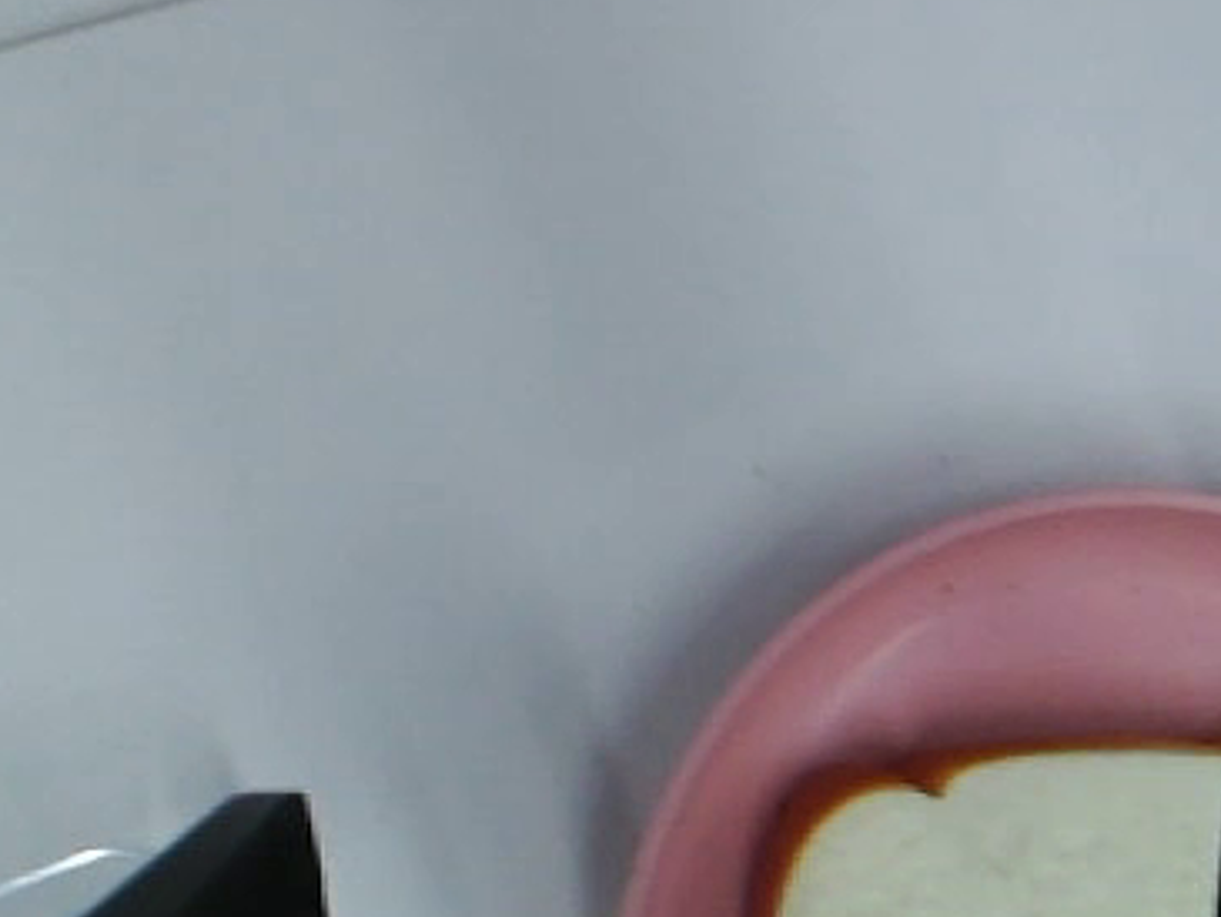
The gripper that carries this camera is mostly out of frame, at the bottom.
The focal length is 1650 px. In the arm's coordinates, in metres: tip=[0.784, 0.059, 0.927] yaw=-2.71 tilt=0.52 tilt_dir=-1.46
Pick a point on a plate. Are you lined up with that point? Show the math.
Plate: at (1179, 617)
Going straight down, the gripper lands at: (550, 759)
Offset right in the picture ~ 0.123 m
Offset up in the picture ~ 0.029 m
Picture right, in the arm's axes = (cos(yaw), sin(yaw)) = (cos(-2.71), sin(-2.71)) = (-0.908, -0.418)
Picture up, in the arm's axes = (-sin(yaw), cos(yaw)) = (0.418, -0.908)
Move = offset right * picture right + offset up * picture up = 0.123 * (-0.908, -0.418) + 0.029 * (0.418, -0.908) = (-0.100, -0.078) m
Target = tip + move = (0.784, 0.059) + (-0.100, -0.078) = (0.684, -0.019) m
Distance to move = sqrt((-0.100)**2 + (-0.078)**2) = 0.127 m
Lined up (within 0.02 m)? 0.127 >= 0.02, so no
